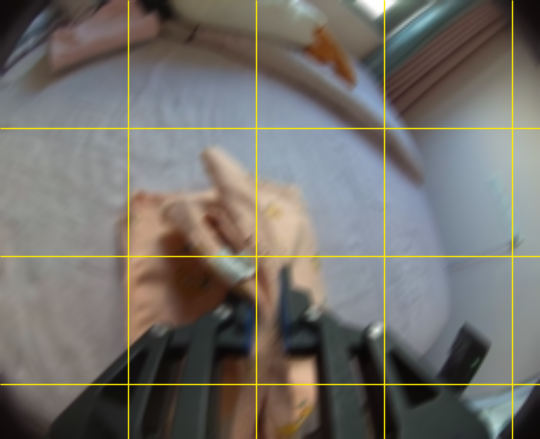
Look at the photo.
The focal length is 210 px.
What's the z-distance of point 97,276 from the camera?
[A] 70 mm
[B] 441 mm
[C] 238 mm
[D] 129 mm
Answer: D
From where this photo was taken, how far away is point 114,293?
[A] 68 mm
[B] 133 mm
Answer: B
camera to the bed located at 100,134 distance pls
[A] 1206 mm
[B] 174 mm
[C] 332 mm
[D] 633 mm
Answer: B
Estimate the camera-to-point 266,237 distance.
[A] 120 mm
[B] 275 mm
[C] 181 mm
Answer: A
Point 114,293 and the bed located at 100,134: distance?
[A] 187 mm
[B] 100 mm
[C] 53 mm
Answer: A
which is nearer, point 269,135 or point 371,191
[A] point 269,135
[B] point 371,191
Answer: A
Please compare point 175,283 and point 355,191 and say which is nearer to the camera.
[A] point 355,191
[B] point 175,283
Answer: B
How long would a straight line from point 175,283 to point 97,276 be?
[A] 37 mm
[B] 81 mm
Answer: B
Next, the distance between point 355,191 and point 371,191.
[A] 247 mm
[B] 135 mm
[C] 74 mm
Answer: C
